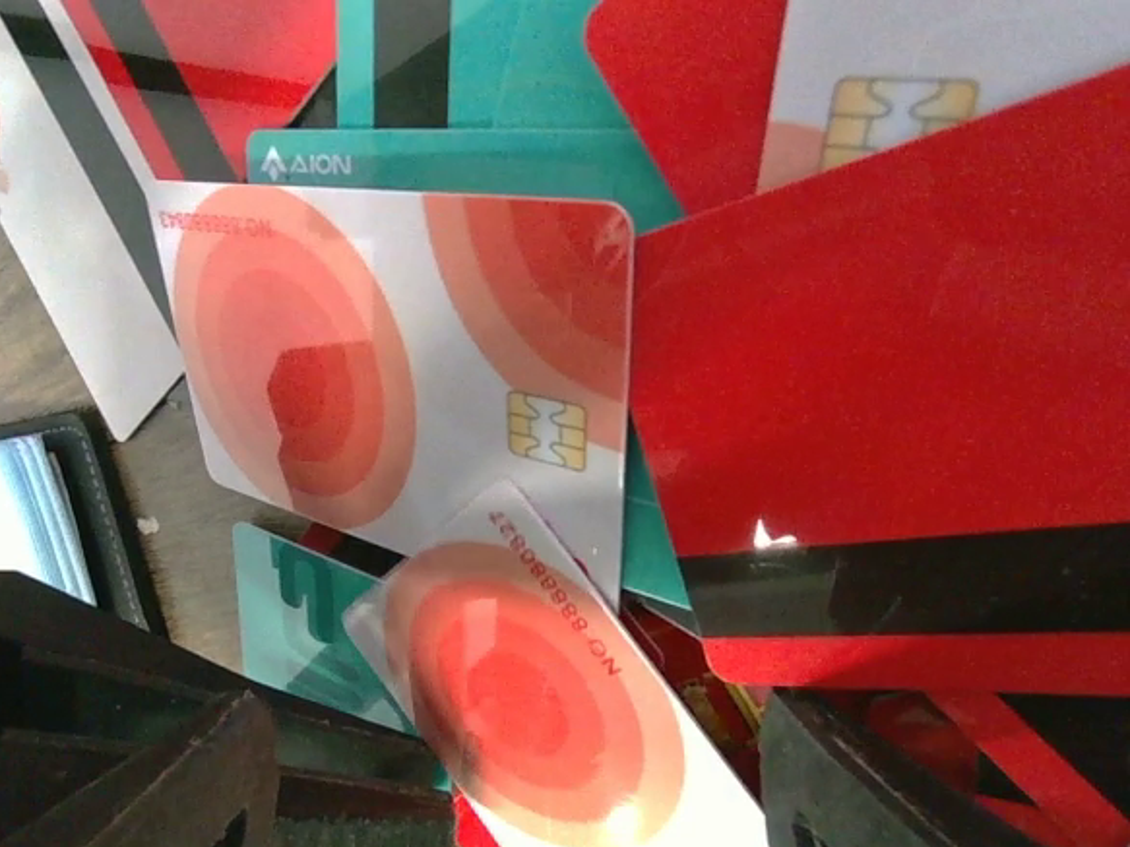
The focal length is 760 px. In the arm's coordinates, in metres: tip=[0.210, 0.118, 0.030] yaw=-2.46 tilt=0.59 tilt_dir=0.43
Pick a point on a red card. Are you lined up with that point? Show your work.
Red card: pixel (689, 66)
Where the gripper would land: (573, 684)
Error right in the image ≈ 0.013 m
Error up in the image ≈ 0.077 m
Image right, in the arm's axes = (cos(yaw), sin(yaw)) = (cos(-2.46), sin(-2.46)) = (-0.777, -0.630)
Image up, in the arm's axes = (-sin(yaw), cos(yaw)) = (0.630, -0.777)
Move = error right * image right + error up * image up = 0.013 * (-0.777, -0.630) + 0.077 * (0.630, -0.777) = (0.038, -0.068) m
Target = tip + move = (0.210, 0.118) + (0.038, -0.068) = (0.248, 0.050) m
Distance to move = sqrt(0.038^2 + (-0.068)^2) = 0.078 m
Lined up (within 0.02 m)? 0.078 >= 0.02, so no
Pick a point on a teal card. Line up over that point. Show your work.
Teal card: pixel (530, 163)
Where the gripper would land: (573, 684)
Error right in the image ≈ -0.007 m
Error up in the image ≈ 0.069 m
Image right, in the arm's axes = (cos(yaw), sin(yaw)) = (cos(-2.46), sin(-2.46)) = (-0.777, -0.630)
Image up, in the arm's axes = (-sin(yaw), cos(yaw)) = (0.630, -0.777)
Move = error right * image right + error up * image up = -0.007 * (-0.777, -0.630) + 0.069 * (0.630, -0.777) = (0.049, -0.049) m
Target = tip + move = (0.210, 0.118) + (0.049, -0.049) = (0.259, 0.069) m
Distance to move = sqrt(0.049^2 + (-0.049)^2) = 0.069 m
Already lined up (within 0.02 m)? 0.069 >= 0.02, so no
